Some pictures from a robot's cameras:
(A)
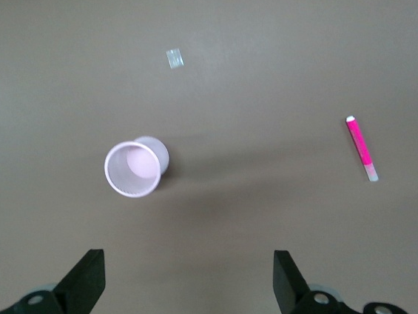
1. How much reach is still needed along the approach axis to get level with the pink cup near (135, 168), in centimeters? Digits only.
37.9
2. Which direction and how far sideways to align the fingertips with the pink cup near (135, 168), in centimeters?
12.7 left
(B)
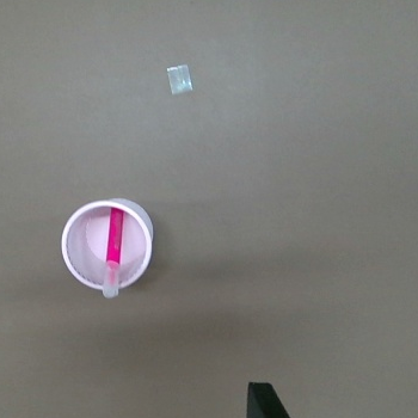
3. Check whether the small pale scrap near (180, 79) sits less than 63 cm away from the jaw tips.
yep
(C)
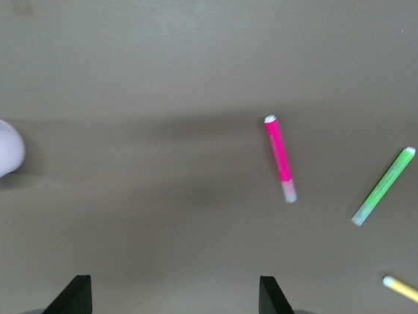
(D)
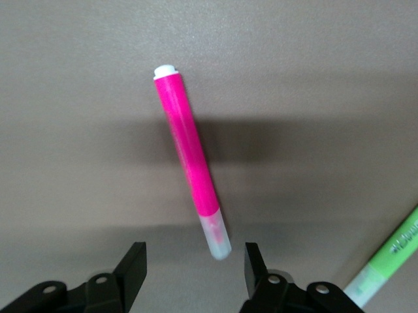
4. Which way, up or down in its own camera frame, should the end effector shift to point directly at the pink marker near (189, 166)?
up
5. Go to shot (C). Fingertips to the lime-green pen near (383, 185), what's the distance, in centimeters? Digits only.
39.1
